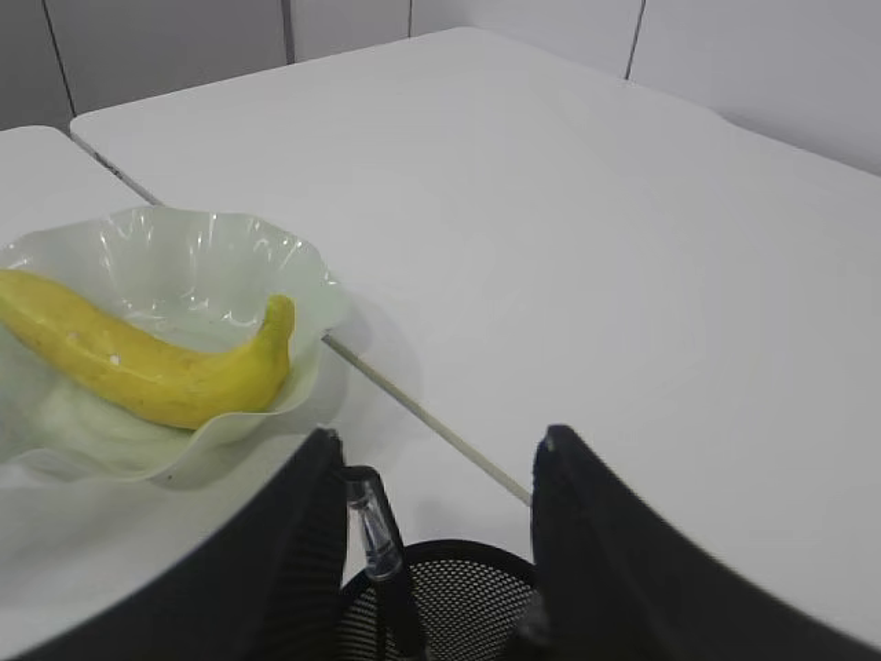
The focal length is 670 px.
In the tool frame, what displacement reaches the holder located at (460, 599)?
0.3 inches to the right, 4.1 inches down, 2.4 inches forward
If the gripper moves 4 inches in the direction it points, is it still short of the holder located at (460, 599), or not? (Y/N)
N
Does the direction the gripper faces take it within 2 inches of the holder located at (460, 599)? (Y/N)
N
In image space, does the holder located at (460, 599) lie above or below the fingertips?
below
